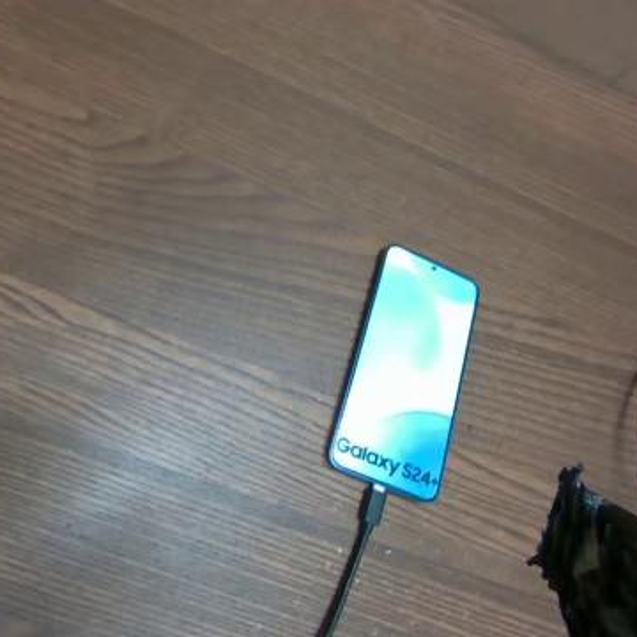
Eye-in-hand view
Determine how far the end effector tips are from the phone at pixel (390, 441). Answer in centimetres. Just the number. 27.6
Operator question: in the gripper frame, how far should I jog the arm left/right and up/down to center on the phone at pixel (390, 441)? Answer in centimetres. right 9.4, down 15.0
